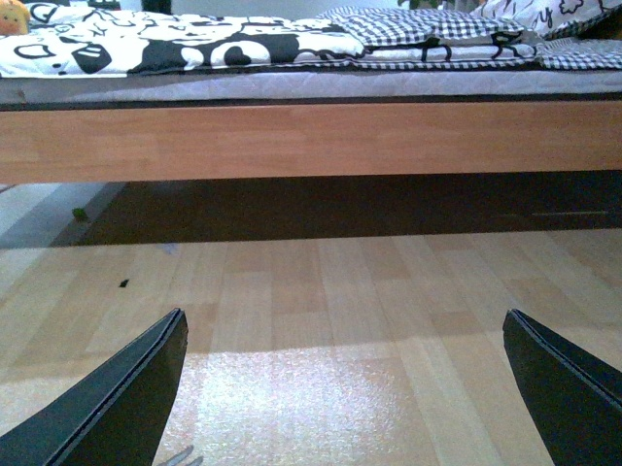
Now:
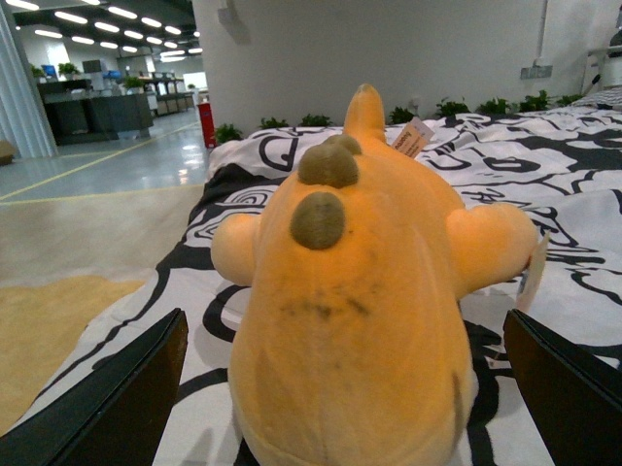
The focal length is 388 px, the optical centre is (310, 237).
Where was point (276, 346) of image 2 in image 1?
out of view
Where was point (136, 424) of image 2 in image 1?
on the gripper
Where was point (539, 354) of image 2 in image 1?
on the gripper
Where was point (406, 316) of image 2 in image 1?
out of view
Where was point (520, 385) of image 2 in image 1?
on the gripper
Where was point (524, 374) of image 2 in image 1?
on the gripper
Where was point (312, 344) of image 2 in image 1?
out of view
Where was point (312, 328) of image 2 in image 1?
out of view
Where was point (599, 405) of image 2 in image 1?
on the gripper
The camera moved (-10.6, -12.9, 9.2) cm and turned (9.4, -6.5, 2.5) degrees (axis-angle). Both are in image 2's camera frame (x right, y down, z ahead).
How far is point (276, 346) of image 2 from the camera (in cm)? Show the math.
Same point in image 1: out of view, so can't triangulate
Depth by eye ≈ 12.0 cm
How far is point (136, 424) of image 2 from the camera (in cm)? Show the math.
Same point in image 1: it moves with the camera, so can't triangulate
Depth by eye ≈ 7.7 cm
